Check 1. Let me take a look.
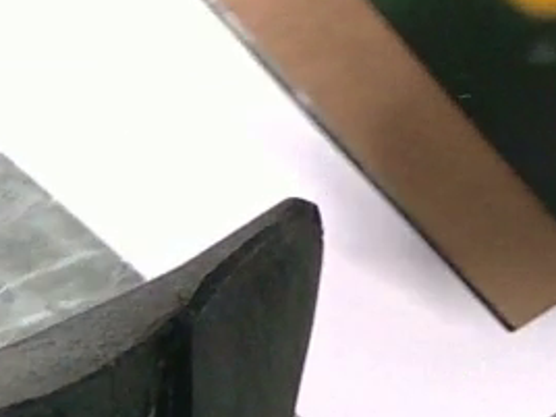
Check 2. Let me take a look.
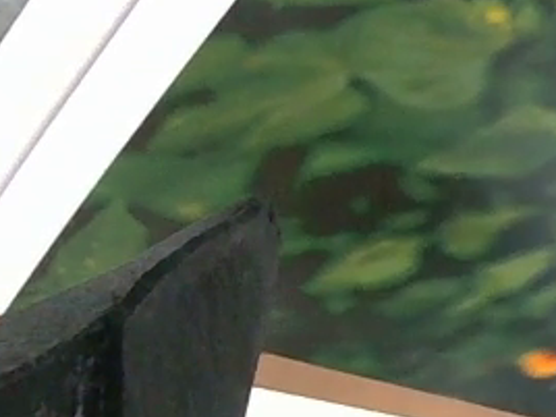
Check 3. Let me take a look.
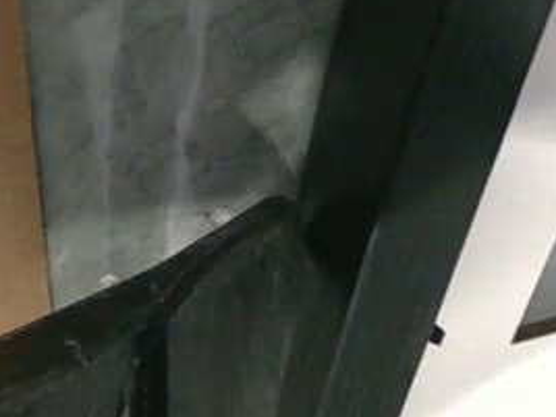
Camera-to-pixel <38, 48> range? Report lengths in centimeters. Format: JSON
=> {"value_cm": 12.8}
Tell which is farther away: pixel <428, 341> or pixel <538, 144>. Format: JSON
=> {"value": "pixel <428, 341>"}
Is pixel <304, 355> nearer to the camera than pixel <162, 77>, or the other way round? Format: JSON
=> {"value": "pixel <162, 77>"}
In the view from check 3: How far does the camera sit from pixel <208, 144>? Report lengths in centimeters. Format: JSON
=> {"value_cm": 14.8}
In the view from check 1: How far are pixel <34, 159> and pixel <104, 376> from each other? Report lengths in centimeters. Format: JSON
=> {"value_cm": 11.0}
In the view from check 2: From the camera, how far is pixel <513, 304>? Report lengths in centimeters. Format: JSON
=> {"value_cm": 27.4}
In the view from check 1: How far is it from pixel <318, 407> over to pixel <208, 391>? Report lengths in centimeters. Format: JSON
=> {"value_cm": 11.4}
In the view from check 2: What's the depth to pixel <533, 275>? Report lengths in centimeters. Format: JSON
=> {"value_cm": 26.3}
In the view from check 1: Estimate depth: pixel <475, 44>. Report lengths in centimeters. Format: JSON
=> {"value_cm": 16.0}
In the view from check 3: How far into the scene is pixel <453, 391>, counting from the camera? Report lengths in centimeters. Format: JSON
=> {"value_cm": 21.0}
